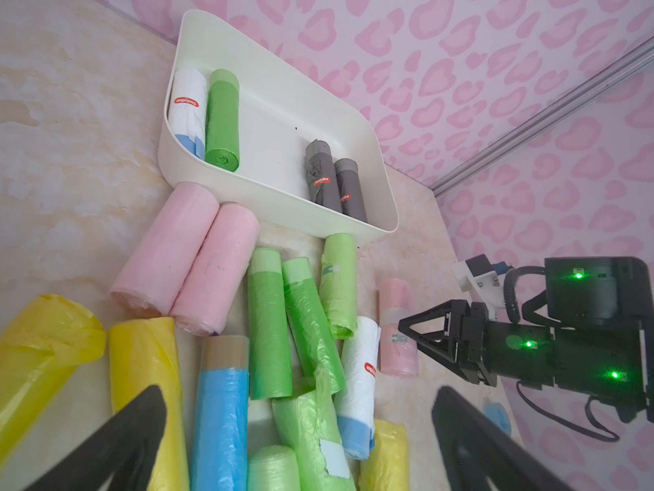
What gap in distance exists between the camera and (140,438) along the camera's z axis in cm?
7.4

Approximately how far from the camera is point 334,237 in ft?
1.325

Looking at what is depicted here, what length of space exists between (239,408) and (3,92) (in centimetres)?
35.3

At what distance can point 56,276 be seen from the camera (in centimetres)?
20.5

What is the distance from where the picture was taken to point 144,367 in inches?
7.42

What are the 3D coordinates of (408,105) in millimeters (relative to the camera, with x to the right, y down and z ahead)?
(172, -285, 618)

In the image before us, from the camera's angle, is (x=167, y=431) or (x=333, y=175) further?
(x=333, y=175)

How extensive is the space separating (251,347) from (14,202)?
0.778 feet

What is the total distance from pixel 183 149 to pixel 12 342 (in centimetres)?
18.2

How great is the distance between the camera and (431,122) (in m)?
0.669

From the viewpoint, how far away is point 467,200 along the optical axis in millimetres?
819

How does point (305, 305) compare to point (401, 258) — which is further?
point (401, 258)

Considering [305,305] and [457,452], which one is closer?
[457,452]

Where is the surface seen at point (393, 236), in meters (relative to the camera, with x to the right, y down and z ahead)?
(0.132, -0.017, 0.583)

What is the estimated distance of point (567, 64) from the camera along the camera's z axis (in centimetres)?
61.1

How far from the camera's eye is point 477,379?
32.7 cm

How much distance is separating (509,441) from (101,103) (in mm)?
421

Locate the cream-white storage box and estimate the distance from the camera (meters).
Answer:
(275, 200), 0.322 meters
